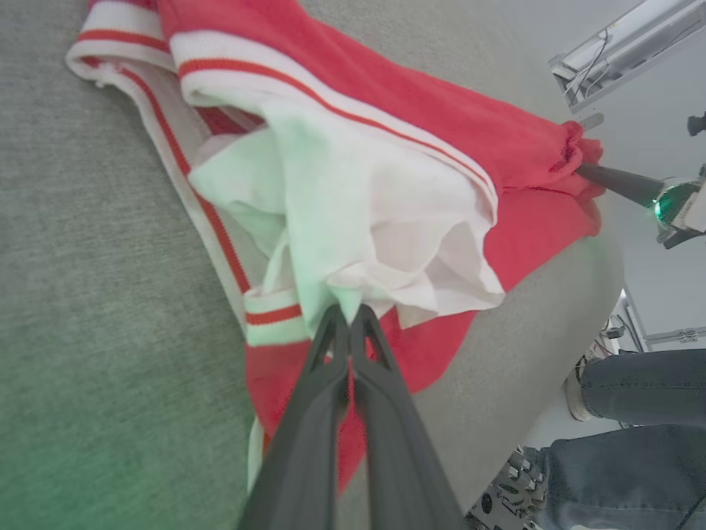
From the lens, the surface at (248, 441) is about 5 in away.
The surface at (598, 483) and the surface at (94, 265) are 29 in apart.
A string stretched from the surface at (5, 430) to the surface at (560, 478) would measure 29 in.
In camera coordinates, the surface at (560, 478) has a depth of 24 in.
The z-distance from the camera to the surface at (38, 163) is 4 in.
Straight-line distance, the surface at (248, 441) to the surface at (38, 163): 4 in.
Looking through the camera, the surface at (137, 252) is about 4 in away.
